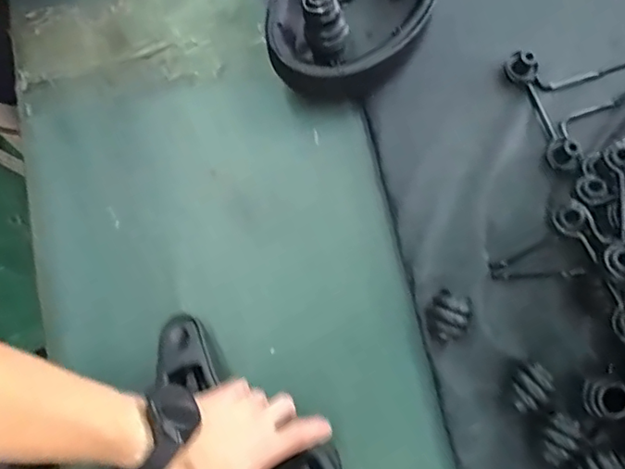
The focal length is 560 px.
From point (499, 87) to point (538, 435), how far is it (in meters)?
0.41

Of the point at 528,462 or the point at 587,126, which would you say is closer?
the point at 528,462

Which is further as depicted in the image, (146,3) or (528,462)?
(146,3)

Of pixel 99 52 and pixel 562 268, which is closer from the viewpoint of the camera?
pixel 562 268

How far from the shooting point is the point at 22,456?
36.7 cm

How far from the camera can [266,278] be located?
0.63 m

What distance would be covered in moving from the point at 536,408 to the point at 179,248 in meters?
0.42

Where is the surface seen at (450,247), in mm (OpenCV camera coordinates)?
(159, 14, 637)

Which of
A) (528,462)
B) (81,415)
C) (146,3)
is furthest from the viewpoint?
(146,3)

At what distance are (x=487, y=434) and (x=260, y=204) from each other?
35.6cm

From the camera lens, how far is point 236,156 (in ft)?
2.21

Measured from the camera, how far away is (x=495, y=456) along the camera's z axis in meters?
0.59

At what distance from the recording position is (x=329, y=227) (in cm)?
64.3

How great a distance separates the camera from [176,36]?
71.8cm

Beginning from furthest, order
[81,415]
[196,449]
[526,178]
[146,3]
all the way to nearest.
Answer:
1. [146,3]
2. [526,178]
3. [196,449]
4. [81,415]

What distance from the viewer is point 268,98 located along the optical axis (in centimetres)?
69.3

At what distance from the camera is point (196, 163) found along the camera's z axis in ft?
2.21

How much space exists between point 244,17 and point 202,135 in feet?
0.57

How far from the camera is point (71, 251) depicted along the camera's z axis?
63.3cm

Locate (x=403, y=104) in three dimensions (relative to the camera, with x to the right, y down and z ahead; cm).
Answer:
(11.3, -16.1, 68.9)

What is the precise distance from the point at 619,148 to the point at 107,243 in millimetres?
578

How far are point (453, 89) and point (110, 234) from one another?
0.45 meters

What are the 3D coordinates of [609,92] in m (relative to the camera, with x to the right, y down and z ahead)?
(0.369, -0.176, 0.683)
